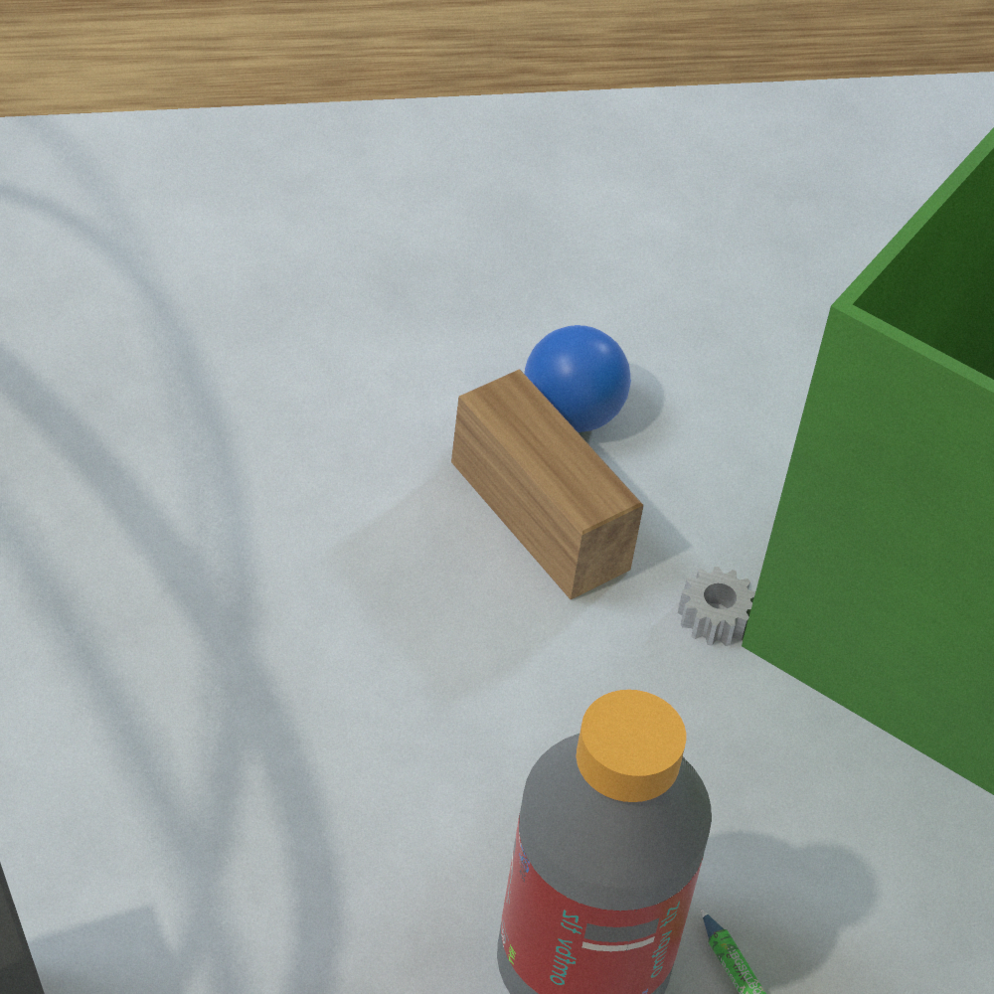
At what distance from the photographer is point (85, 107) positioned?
2.011m

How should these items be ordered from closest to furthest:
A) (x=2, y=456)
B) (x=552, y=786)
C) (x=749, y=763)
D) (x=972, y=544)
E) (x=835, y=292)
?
1. (x=552, y=786)
2. (x=972, y=544)
3. (x=749, y=763)
4. (x=2, y=456)
5. (x=835, y=292)

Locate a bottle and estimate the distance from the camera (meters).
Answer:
(605, 855), 0.743 meters

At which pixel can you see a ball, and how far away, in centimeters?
(580, 375), 94.7 centimeters

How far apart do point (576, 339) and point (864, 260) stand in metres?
0.160

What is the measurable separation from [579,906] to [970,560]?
0.172 meters

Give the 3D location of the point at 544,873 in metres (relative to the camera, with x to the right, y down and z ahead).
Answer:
(0.014, 0.110, 0.757)

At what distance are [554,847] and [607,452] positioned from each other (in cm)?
25.2

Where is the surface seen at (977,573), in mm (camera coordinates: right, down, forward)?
(152, 24, 822)

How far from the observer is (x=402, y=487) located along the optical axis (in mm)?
951

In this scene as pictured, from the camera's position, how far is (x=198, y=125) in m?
1.069

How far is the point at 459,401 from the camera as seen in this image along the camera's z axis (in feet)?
3.062

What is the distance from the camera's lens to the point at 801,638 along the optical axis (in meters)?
0.894

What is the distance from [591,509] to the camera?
902 millimetres

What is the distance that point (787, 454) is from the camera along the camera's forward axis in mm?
978

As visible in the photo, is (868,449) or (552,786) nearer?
(552,786)

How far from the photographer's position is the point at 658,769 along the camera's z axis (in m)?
0.728

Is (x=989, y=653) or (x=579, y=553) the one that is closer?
(x=989, y=653)

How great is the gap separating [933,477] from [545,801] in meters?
0.163
